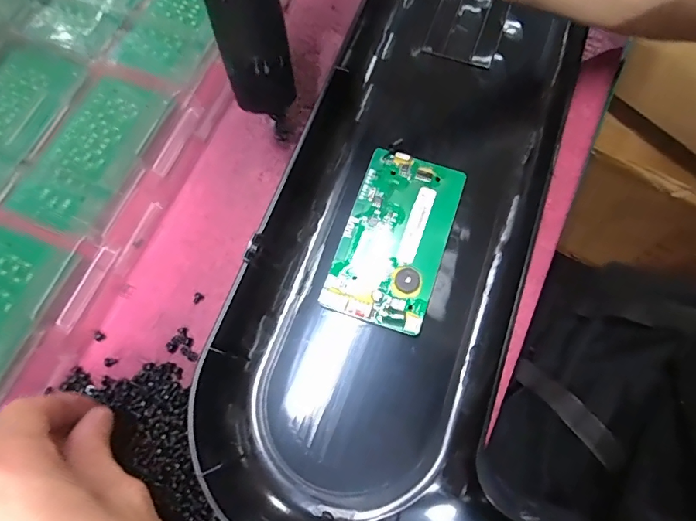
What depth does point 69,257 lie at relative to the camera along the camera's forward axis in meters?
0.28

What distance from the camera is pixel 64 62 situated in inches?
12.76

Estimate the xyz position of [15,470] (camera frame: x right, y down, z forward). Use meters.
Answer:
(-0.106, 0.067, 0.155)

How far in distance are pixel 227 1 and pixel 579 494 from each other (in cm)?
41.6

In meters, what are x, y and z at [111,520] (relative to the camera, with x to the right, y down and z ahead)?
(-0.080, 0.089, 0.162)

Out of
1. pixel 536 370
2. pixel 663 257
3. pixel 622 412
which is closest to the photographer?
pixel 622 412

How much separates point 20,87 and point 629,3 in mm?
382

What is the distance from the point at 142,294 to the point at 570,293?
0.38 metres

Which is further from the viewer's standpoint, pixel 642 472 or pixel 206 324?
pixel 642 472

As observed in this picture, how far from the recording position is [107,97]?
1.027 feet

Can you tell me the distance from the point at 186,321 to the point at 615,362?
35.4 centimetres

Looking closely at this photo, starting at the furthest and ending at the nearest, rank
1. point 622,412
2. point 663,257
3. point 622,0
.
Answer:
point 663,257 > point 622,412 > point 622,0

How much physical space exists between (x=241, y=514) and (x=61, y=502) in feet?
0.28

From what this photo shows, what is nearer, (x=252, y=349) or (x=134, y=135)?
(x=252, y=349)

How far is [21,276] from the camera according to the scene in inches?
10.88

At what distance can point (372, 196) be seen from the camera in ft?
0.91

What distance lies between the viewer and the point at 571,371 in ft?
1.31

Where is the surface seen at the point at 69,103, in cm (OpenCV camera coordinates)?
(-18.1, -10.3, 31.4)

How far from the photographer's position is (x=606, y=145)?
0.54 meters

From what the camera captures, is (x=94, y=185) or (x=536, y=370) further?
(x=536, y=370)

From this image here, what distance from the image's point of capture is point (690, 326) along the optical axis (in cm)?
35.4

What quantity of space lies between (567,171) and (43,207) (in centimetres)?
32.6

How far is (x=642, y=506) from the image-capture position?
0.932ft
